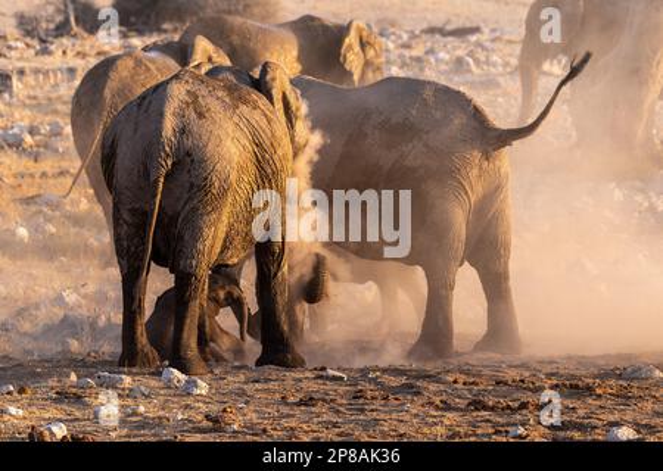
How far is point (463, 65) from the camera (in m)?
41.484
